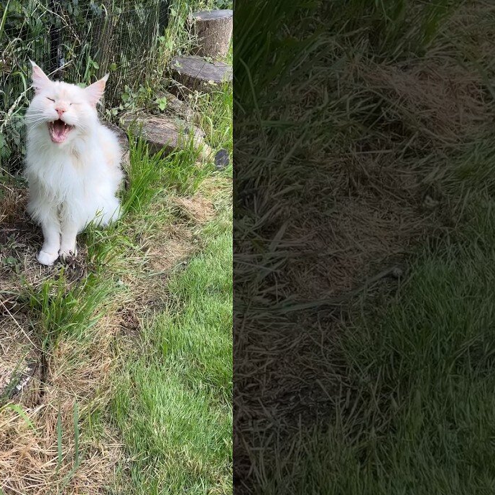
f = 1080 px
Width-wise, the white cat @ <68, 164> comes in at 0.23m.
